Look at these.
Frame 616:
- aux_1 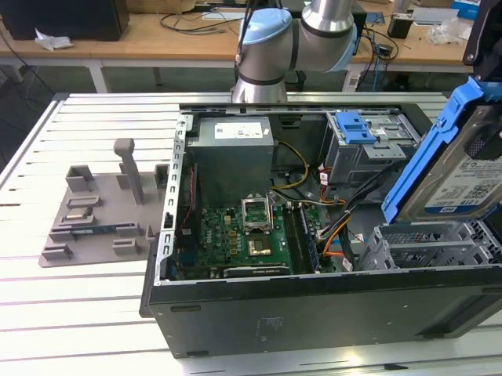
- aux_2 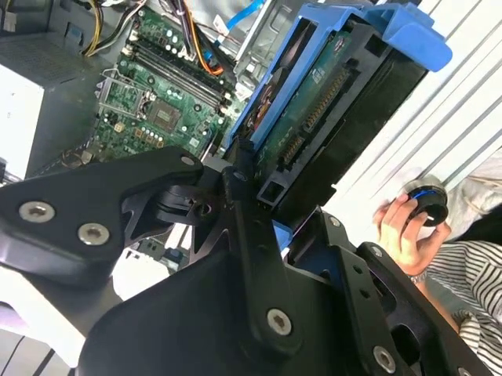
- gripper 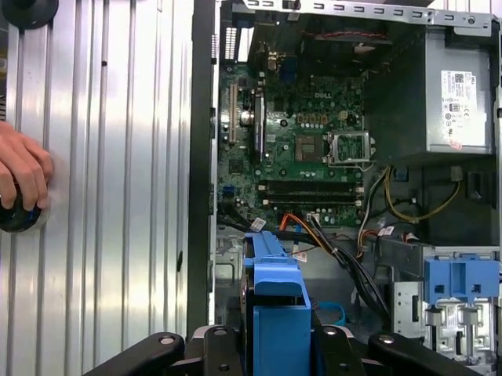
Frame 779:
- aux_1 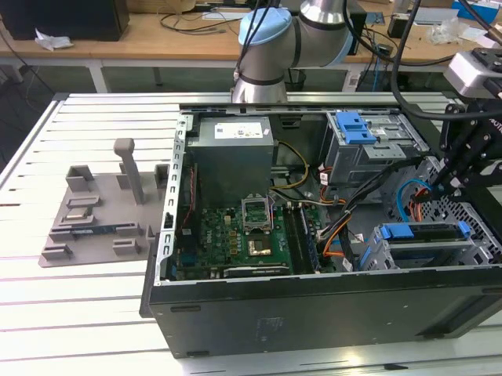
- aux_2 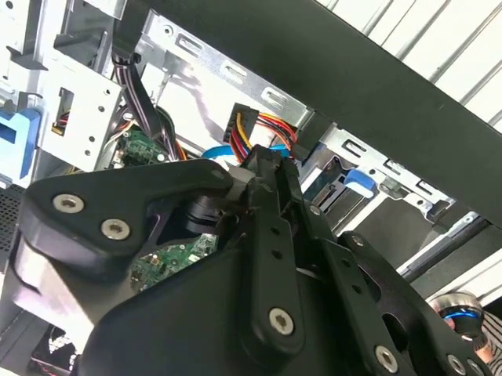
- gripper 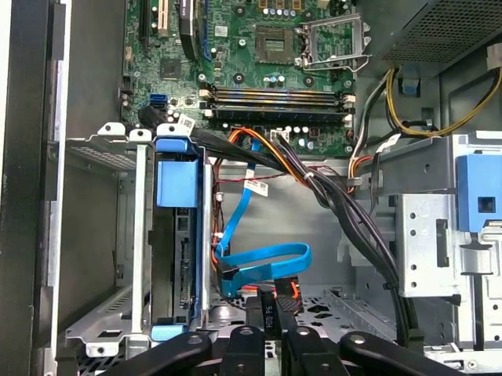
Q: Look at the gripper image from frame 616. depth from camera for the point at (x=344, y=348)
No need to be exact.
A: ~4 in.
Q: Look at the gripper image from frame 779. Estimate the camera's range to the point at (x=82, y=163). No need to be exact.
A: ~9 in.
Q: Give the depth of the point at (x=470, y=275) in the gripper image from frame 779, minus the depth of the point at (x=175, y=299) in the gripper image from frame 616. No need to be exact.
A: -11 in.
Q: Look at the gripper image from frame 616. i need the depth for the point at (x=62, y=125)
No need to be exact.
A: ~18 in.
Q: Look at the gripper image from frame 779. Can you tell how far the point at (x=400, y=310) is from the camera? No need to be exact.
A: ~8 in.
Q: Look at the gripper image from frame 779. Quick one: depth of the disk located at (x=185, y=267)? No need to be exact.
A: ~7 in.
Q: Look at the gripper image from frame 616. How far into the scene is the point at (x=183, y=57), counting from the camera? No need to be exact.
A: ~19 in.
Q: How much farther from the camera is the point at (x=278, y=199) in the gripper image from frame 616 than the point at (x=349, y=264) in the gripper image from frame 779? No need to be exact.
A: 5 in.
